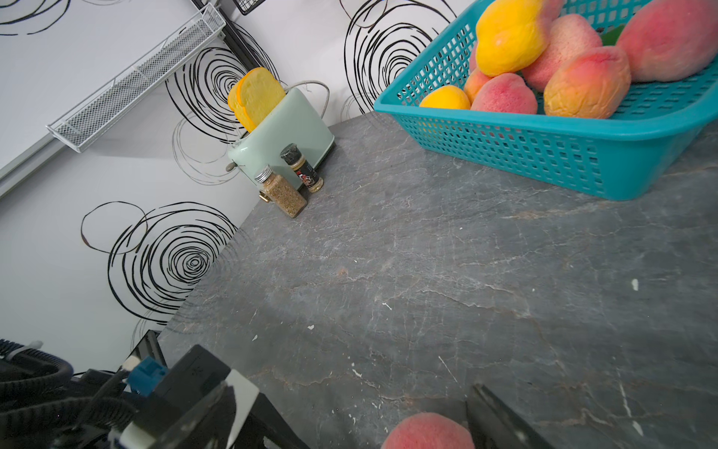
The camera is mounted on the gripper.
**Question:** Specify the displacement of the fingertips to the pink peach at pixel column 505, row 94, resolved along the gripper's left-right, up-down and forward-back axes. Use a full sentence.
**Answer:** For the tool tip to get to the pink peach at pixel column 505, row 94, move it 0.172 metres to the right, 0.083 metres up and 0.253 metres forward.

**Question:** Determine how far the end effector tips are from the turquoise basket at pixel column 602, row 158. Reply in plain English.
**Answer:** Distance from the fingertips to the turquoise basket at pixel column 602, row 158: 0.229 metres.

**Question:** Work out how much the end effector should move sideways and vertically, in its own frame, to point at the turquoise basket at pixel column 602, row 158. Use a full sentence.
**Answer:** Move the gripper 0.185 metres to the right and 0.045 metres up.

